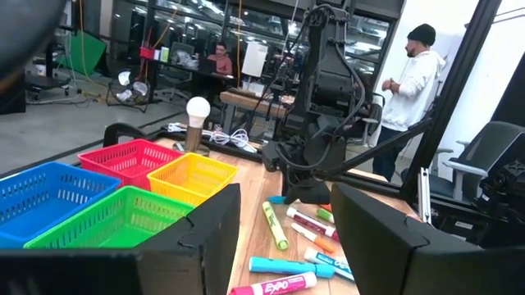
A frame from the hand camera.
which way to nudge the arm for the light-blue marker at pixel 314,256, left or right right
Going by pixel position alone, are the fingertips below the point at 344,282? no
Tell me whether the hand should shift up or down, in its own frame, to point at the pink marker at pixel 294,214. down
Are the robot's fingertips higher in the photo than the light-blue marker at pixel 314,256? yes
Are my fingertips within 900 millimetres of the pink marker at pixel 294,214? yes
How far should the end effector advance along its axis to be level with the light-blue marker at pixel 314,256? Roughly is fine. around 22 centimetres
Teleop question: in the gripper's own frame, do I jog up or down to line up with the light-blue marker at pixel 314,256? down
